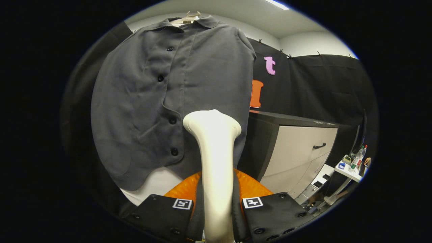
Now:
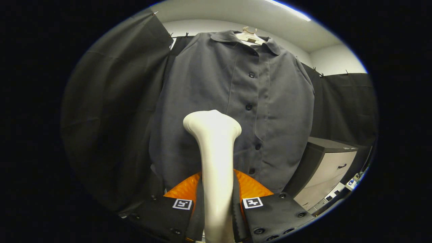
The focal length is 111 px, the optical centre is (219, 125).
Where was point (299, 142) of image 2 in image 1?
[238, 112]
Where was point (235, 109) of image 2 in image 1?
[146, 83]
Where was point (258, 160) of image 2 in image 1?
[178, 136]
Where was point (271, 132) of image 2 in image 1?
[190, 103]
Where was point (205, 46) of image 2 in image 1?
[136, 38]
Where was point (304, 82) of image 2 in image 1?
[242, 47]
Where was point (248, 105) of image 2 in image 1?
[160, 76]
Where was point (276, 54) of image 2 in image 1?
[208, 28]
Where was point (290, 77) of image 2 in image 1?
[221, 44]
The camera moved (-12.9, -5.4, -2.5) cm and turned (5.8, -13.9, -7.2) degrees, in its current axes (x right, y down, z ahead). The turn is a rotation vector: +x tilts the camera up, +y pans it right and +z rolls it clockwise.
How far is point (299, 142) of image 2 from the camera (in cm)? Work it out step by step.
Match in image 1: (238, 112)
Lens distortion: too large to triangulate
Depth by eye ≈ 25.5 cm
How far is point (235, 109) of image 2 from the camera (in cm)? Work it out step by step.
Match in image 1: (146, 83)
Lens distortion: too large to triangulate
Depth by eye ≈ 24.8 cm
